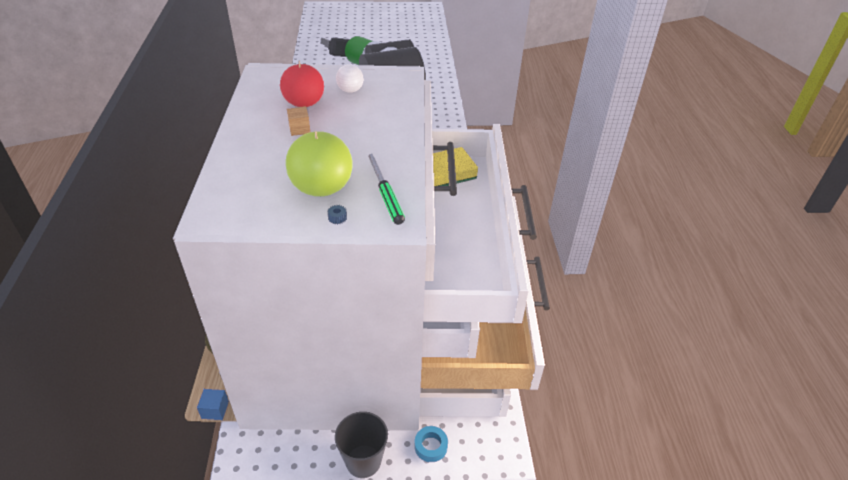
Query: Please compute the straight-line distance between the gear at [337, 214] and the cube at [298, 121]. [centimeters] Reply in plain English.
Result: 20.1 centimetres or so.
Query: At what distance from the camera does the cube at [298, 121] appear? [centimeters] Reply in plain English.
Result: I'd estimate 87.9 centimetres.
Query: From the camera, how far is the ball at [349, 78]? [centimeters] Reply in plain English.
Result: Its depth is about 95.3 centimetres.
Query: What depth does the camera see the surface at [285, 421] at? [centimeters] Reply in plain English.
Result: Its depth is about 100.8 centimetres.
Query: Depth reading at the gear at [337, 214]? [centimeters] Reply in plain English.
Result: 75.2 centimetres from the camera.
Query: I'd like the distance from the camera to the surface at [484, 244]. [centimeters] Reply in plain English.
Result: Close to 97.6 centimetres.
Query: Is it more than 180 centimetres from the camera to the surface at [541, 303]? (yes/no)
Result: no
